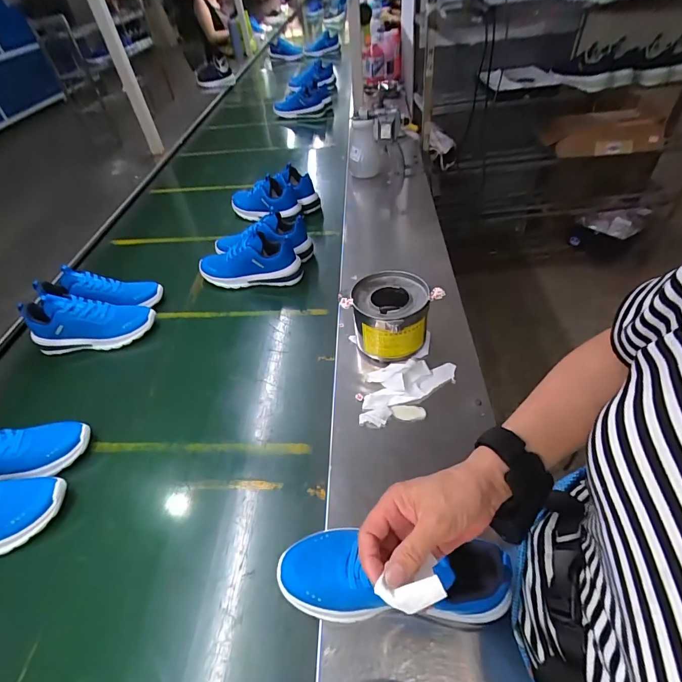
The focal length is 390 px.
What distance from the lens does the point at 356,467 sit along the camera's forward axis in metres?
0.59

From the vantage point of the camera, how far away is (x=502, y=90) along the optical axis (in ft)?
4.62

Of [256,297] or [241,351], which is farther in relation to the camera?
[256,297]

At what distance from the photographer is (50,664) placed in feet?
1.55

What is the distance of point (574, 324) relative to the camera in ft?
5.55

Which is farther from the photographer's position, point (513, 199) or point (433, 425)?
point (513, 199)

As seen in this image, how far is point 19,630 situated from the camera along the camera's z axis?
0.50 metres

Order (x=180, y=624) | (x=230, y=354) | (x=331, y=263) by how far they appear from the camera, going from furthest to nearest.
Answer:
(x=331, y=263) → (x=230, y=354) → (x=180, y=624)

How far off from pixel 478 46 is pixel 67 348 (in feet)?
6.33

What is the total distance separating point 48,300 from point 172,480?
0.48 m

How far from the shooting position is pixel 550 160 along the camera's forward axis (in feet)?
5.20

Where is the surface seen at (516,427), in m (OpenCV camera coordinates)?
(0.157, 0.078, 0.344)

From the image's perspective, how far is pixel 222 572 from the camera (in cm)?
52.9

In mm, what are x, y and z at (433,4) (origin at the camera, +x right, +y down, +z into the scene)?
(262, -952, 1107)

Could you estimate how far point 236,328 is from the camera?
86.1 centimetres

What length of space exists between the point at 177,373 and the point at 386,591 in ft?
2.04

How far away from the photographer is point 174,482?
2.048 feet

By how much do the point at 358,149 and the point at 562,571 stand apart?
1.31 meters

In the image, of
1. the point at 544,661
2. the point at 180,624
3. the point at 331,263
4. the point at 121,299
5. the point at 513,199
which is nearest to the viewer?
the point at 544,661

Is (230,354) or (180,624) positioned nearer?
(180,624)

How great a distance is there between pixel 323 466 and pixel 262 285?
51.6cm

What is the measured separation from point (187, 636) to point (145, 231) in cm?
145.5

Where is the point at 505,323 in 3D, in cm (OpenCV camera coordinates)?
(75.6, -7.9, 177.2)
